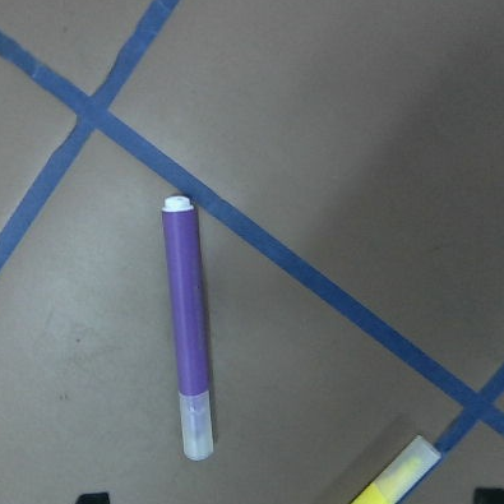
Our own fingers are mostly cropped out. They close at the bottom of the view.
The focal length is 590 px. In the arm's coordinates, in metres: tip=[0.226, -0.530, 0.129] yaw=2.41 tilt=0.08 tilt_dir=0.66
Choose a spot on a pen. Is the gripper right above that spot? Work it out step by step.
Pen: at (185, 327)
Going straight down, the gripper lands at: (272, 347)
Gap right in the image: about -0.042 m
Gap up in the image: about 0.014 m
Image right, in the arm's axes = (cos(yaw), sin(yaw)) = (cos(2.41), sin(2.41)) = (-0.744, 0.668)
Image up, in the arm's axes = (-sin(yaw), cos(yaw)) = (-0.668, -0.744)
Move = gap right * image right + gap up * image up = -0.042 * (-0.744, 0.668) + 0.014 * (-0.668, -0.744) = (0.022, -0.038) m
Target = tip + move = (0.226, -0.530) + (0.022, -0.038) = (0.248, -0.568) m
Length of the move = sqrt(0.022^2 + (-0.038)^2) = 0.044 m
Lined up (within 0.02 m)? 0.044 >= 0.02, so no
